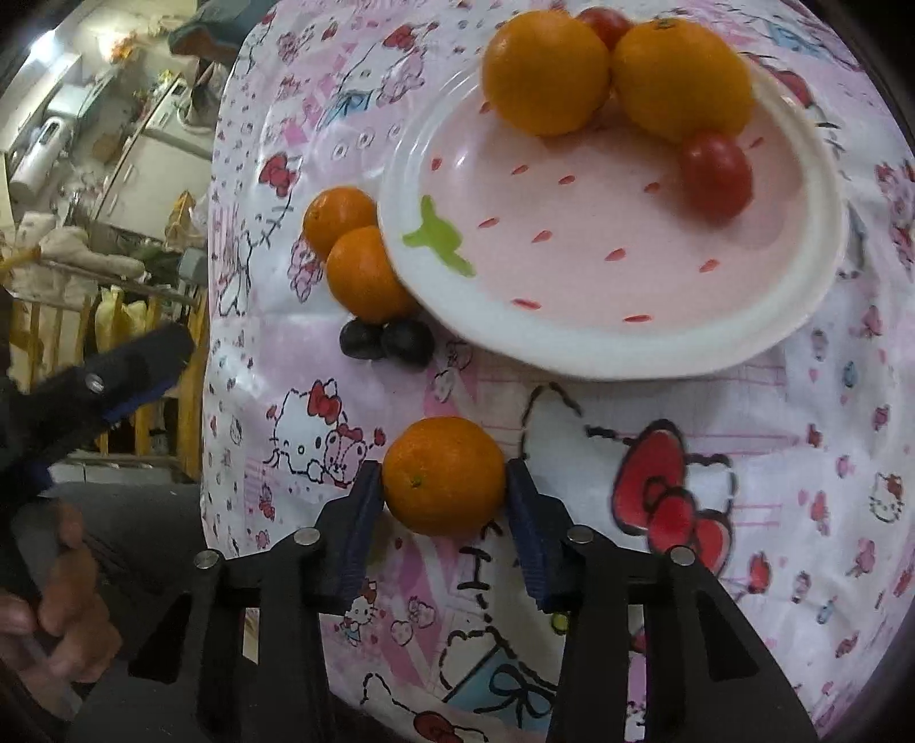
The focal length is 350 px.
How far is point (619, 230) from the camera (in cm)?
11.3
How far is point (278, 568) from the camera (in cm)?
6.3
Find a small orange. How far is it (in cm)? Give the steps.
Pixel: (443, 473)
Opposite edges: (382, 477), (504, 475)
Span in the image = sqrt((504 - 382)^2 + (477 - 475)^2) = 122 px
Actual span ≈ 4.0 cm
Depth = focal length * actual span / span in the image = 350 * 4.0 / 122 = 11.5 cm
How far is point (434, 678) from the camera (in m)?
0.108
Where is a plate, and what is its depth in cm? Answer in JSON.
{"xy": [567, 254], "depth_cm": 12.3}
